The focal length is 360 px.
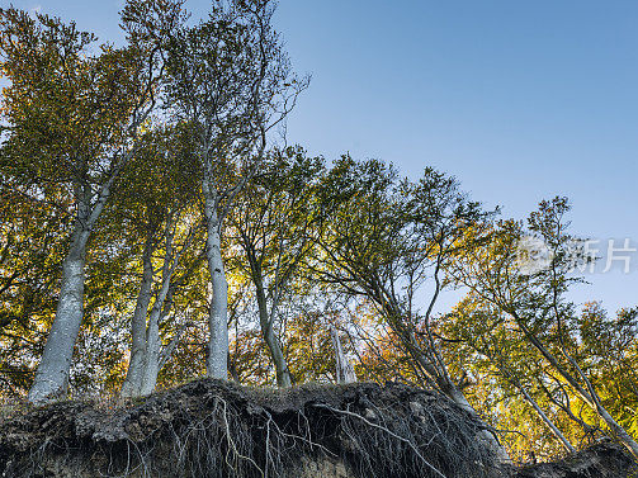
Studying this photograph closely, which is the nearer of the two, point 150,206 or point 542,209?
point 150,206

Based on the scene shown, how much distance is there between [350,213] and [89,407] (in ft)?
37.1

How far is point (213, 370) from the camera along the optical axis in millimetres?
7911

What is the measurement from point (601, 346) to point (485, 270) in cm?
929

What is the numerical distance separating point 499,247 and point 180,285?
15105 millimetres

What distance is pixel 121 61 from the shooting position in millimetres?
12995

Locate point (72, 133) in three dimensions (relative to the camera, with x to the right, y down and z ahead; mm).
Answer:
(-7451, -3136, 10260)

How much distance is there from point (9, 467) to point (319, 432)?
14.2 feet

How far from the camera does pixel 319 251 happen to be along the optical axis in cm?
1512

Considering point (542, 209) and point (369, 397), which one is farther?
point (542, 209)

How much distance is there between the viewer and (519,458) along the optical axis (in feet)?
28.1

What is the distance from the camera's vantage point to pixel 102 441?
14.9 ft

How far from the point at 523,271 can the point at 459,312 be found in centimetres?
385

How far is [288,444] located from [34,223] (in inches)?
582

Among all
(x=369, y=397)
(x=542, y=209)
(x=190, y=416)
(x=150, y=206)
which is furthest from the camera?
(x=542, y=209)

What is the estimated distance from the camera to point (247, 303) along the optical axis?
1710 centimetres

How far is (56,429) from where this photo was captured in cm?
440

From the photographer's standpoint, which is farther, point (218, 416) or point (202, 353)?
point (202, 353)

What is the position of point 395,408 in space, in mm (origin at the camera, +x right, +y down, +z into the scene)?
(1290, 2995, 6220)

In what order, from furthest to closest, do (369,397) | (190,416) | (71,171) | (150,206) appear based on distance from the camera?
(150,206)
(71,171)
(369,397)
(190,416)

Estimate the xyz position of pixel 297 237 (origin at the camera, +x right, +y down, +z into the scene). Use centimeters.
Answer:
(-96, 0, 1433)

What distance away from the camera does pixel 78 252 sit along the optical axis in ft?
31.2

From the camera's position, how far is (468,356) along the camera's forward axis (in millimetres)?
15360
